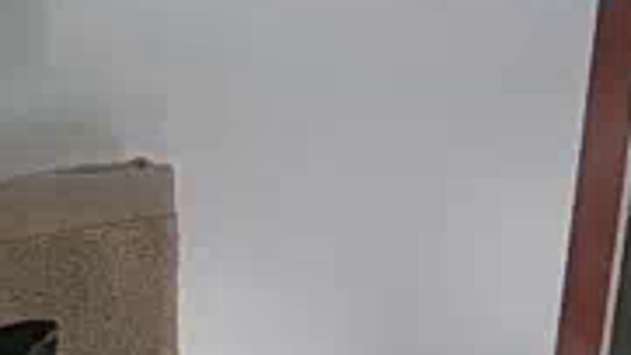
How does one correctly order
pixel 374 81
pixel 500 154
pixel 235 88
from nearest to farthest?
1. pixel 235 88
2. pixel 374 81
3. pixel 500 154

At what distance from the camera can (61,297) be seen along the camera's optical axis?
23.0cm

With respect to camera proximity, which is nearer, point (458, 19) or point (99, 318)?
point (99, 318)

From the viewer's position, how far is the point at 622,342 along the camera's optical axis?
3.424m

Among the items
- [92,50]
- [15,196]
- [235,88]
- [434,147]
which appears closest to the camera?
[15,196]

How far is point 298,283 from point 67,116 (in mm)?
138

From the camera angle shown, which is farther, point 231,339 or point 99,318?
point 231,339

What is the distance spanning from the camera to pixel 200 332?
0.992ft

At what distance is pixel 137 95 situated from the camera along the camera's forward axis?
0.258m

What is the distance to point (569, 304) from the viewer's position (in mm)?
2866

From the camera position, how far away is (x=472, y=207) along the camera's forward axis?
1.445 ft

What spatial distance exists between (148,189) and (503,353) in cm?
34.4

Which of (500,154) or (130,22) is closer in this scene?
(130,22)

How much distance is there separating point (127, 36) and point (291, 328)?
0.156 m

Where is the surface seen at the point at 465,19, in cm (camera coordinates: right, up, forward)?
(8.0, 8.5, 39.6)

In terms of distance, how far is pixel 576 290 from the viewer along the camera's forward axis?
2877mm

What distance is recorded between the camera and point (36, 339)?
185mm

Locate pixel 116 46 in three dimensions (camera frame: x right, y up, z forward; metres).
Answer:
(-0.065, 0.043, 0.249)

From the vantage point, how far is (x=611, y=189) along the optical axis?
2.934 m

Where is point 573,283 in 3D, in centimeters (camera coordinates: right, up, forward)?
(98.2, -40.2, 284.4)

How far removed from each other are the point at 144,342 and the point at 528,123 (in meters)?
0.303

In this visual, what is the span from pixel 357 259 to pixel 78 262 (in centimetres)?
16.7
